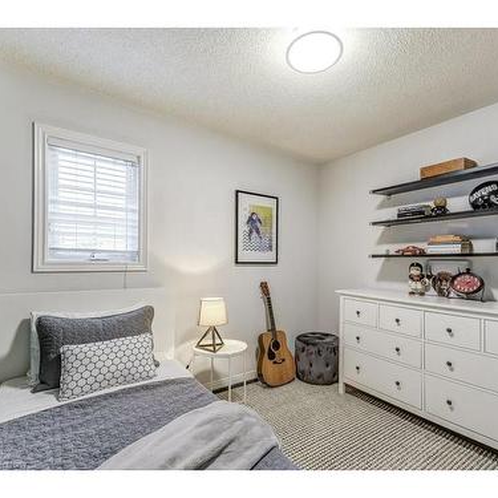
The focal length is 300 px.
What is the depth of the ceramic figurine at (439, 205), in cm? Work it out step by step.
Edge pixels: (440, 197), (440, 216)
True span ~ 15.6 cm
Span in pixels = 216 - 197 = 19 px
Depth = focal length * true span / span in pixels = 300 * 15.6 / 19 = 246.3 cm
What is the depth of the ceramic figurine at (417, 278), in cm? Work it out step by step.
Edge pixels: (419, 262), (419, 295)
True span ~ 28.1 cm
Span in pixels = 295 - 262 = 33 px
Depth = focal length * true span / span in pixels = 300 * 28.1 / 33 = 255.5 cm
